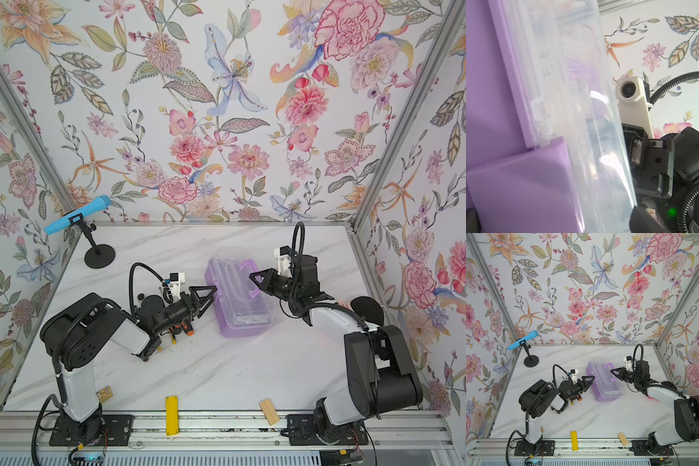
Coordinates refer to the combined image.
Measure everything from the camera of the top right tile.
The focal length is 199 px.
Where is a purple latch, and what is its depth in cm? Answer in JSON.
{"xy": [524, 204], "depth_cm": 8.6}
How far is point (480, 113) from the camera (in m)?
0.092
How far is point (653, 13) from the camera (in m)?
0.712
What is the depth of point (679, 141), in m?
0.285
